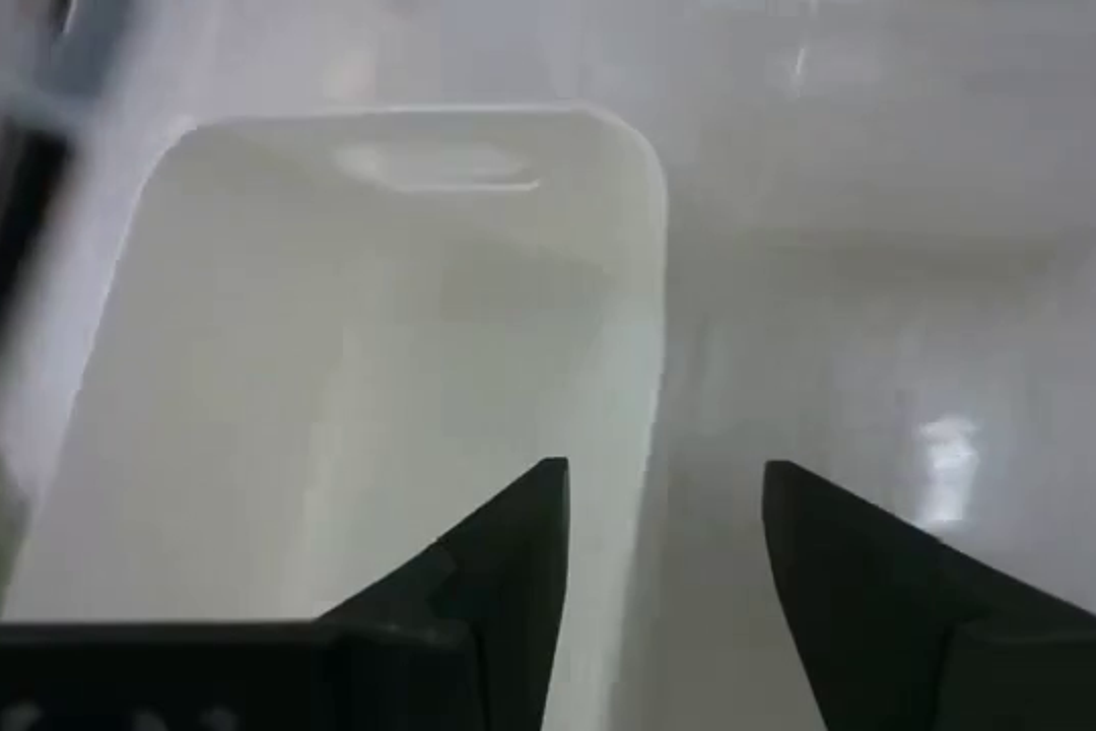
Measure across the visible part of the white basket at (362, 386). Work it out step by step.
Actual span ≈ 15.9 cm
Opposite edges: (100, 324), (650, 435)
Span in pixels = √((650 - 100)² + (435 - 324)²) = 561 px
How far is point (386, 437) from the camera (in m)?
0.225
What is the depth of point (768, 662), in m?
0.184
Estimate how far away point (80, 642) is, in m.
0.035
